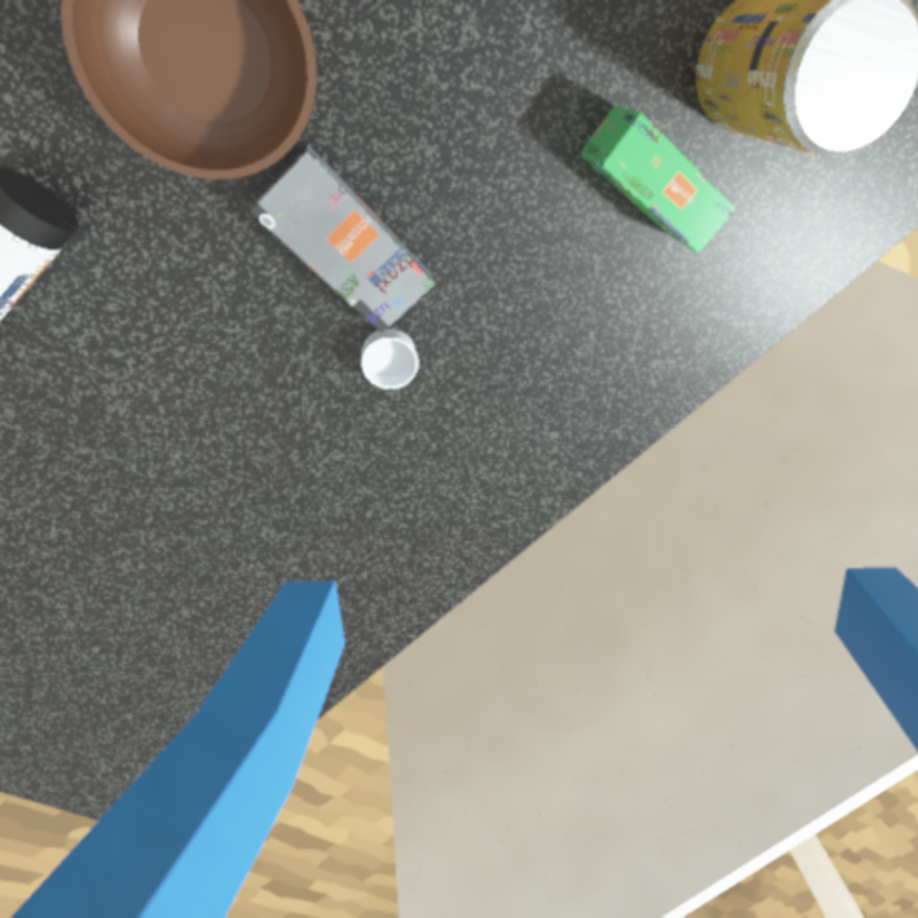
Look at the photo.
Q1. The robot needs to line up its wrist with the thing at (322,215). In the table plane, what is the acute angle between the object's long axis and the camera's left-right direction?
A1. 48°.

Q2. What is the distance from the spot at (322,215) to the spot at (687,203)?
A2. 21.7 cm.

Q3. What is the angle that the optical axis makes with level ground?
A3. 57°.

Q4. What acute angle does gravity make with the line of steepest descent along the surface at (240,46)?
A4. 90°.

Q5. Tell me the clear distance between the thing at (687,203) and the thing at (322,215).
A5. 12.0 cm.

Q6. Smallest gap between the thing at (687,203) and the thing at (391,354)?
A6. 16.1 cm.

